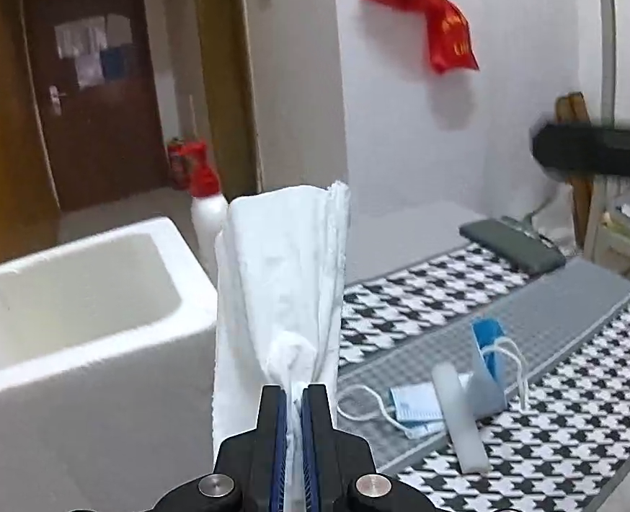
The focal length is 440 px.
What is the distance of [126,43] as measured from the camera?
3.200 metres

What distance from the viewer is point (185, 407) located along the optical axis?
0.204 m

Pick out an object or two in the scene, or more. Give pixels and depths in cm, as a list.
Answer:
- open white foam box [58,330]: 30.7 cm
- white cloth [282,287]: 14.1 cm

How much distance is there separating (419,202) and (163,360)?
5.477 feet

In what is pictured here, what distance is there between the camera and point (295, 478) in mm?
111

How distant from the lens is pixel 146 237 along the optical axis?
31.3cm

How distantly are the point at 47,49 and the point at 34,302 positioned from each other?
368.9 cm

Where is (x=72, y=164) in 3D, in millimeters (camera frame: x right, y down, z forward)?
(-2053, -809, 3332)

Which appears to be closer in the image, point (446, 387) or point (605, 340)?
point (446, 387)

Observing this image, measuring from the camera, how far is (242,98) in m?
2.737

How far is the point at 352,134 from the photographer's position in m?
1.504

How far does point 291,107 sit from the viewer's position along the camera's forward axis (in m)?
1.785

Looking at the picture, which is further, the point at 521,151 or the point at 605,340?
the point at 521,151

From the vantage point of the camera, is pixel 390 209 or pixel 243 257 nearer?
pixel 243 257

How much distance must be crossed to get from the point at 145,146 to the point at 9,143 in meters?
1.816

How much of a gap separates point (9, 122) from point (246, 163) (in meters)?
1.562

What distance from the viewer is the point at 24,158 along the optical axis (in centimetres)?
222.9

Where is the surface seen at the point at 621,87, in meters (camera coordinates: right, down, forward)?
(1.606, -0.900, 1.791)
